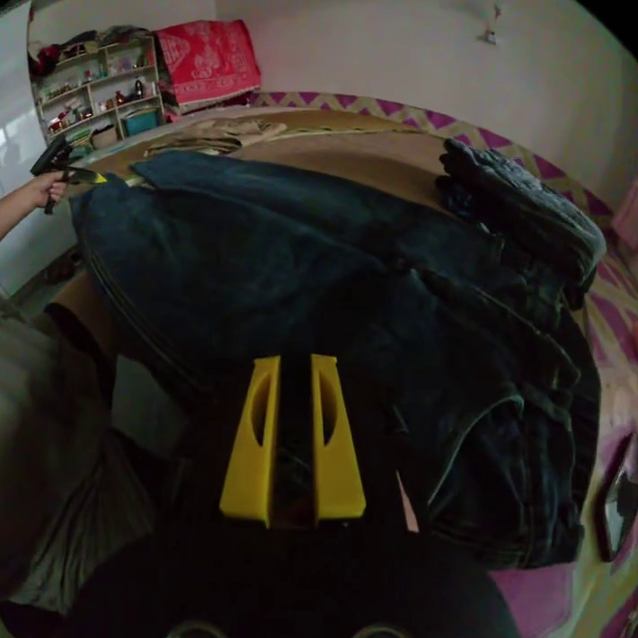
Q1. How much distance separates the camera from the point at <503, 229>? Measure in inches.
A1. 18.0 inches.

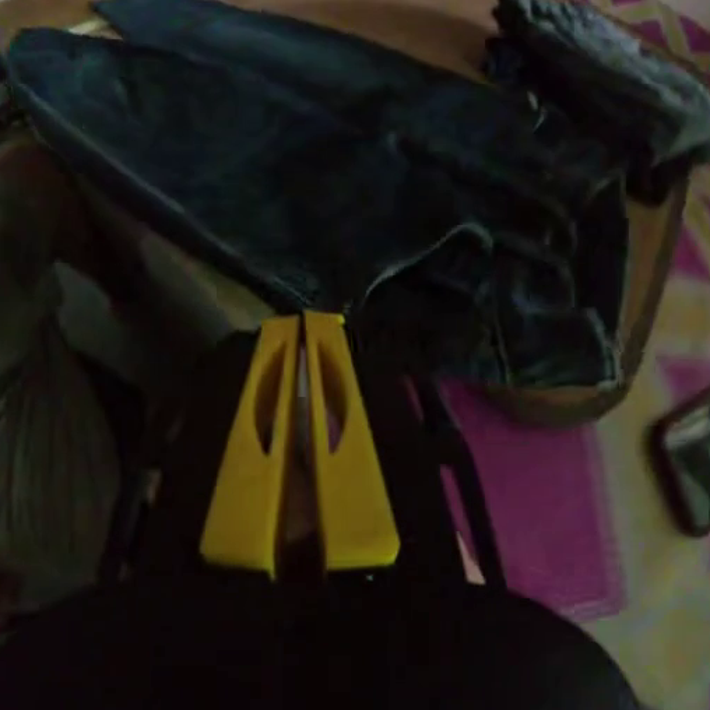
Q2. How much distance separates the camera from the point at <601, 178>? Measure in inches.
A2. 15.2 inches.

